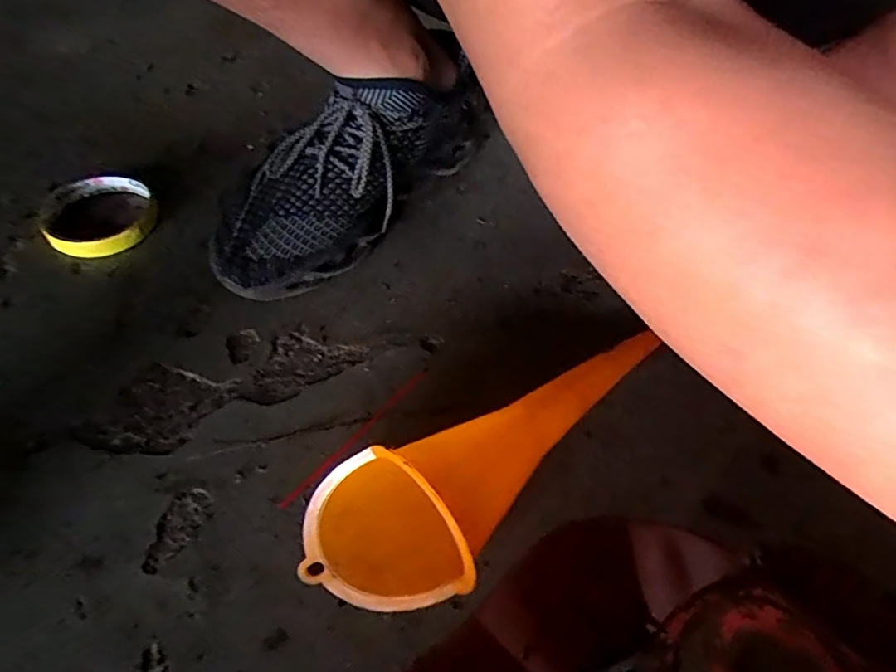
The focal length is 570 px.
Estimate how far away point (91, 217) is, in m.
0.447
